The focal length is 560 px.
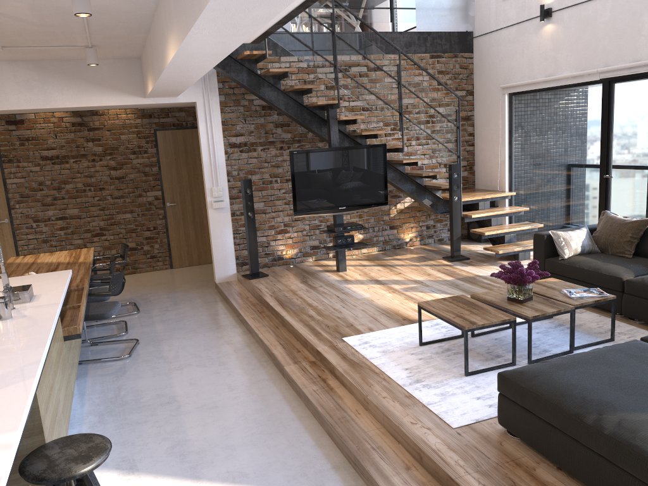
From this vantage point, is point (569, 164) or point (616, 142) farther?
point (569, 164)

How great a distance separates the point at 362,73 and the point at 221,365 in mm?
3660

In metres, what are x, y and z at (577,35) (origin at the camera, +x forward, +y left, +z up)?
(6.20, -2.80, 2.39)

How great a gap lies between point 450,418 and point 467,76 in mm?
6014

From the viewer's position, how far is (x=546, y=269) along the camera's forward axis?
17.7 feet

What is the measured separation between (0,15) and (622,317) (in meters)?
5.38

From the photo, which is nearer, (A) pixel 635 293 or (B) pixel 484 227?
(A) pixel 635 293

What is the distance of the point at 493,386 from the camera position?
3582mm

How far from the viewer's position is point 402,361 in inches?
161

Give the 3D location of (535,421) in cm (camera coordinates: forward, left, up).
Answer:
(277, -104, -84)

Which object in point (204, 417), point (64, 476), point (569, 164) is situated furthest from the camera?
point (569, 164)

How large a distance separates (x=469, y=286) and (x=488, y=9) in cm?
404

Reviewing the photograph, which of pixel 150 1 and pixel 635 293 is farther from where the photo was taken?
pixel 635 293

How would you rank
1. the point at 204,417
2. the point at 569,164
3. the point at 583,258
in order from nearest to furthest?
the point at 204,417, the point at 583,258, the point at 569,164

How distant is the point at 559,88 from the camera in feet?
21.7

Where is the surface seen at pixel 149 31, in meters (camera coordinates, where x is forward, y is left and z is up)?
(4.96, 1.54, 1.94)

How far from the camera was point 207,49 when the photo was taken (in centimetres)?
347

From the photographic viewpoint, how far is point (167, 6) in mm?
3604

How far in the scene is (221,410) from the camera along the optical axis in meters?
3.97

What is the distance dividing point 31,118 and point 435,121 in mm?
5452

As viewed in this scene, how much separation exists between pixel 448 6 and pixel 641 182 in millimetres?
3573

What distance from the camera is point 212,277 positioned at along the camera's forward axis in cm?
796

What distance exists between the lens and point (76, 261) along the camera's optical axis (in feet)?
19.1
